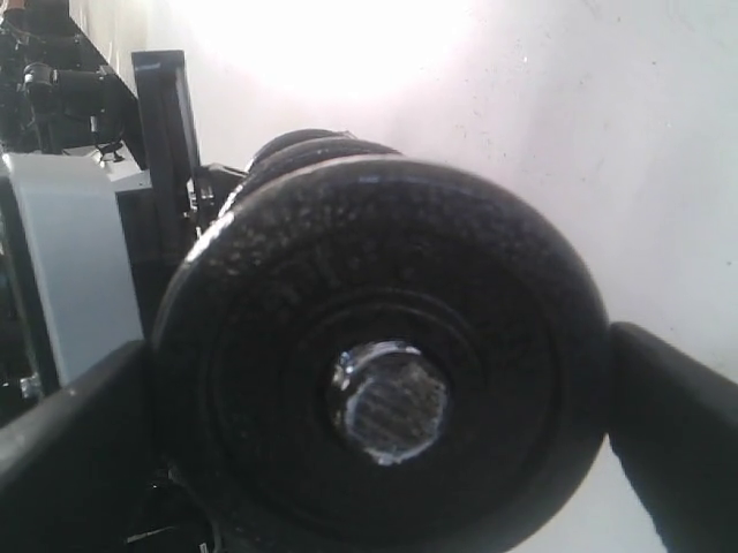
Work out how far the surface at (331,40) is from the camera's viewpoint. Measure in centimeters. 40.6 cm
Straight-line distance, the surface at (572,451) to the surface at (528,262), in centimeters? 3.2 cm
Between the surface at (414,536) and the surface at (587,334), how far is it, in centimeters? 4.4 cm
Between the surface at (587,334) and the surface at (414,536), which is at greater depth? the surface at (587,334)
